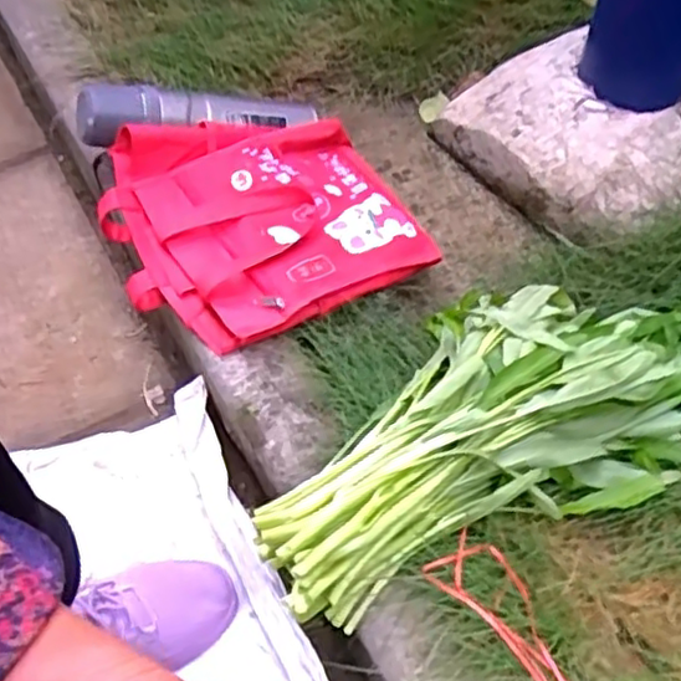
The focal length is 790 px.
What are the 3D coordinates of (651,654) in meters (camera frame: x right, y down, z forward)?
(0.225, 0.229, 0.607)

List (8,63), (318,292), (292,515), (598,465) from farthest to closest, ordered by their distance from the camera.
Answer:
(8,63) → (318,292) → (598,465) → (292,515)

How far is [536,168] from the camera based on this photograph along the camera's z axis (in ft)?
2.938

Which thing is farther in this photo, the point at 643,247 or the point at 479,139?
the point at 479,139

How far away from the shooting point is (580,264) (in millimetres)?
839

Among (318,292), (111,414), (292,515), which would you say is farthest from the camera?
(111,414)

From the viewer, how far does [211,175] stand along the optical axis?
33.28 inches

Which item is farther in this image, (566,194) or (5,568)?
(566,194)

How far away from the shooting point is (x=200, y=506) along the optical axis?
31.78 inches

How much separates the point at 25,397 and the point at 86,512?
0.615 feet

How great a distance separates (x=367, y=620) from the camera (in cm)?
60.2

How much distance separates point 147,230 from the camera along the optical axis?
809 millimetres

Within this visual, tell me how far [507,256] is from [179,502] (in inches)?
17.87

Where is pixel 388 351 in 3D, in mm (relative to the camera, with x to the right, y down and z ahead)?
(43, 9, 740)

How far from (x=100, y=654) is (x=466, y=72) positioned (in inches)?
38.43

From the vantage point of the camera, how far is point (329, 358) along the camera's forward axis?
0.734 meters

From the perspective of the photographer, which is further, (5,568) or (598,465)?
(598,465)

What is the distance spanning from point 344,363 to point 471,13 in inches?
24.47

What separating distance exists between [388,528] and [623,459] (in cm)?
21.5

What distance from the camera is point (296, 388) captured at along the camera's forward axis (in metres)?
0.721

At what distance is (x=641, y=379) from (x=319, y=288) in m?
0.294

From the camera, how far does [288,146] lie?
2.901ft

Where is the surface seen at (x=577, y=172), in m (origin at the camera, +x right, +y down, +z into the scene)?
(0.256, -0.184, 0.879)
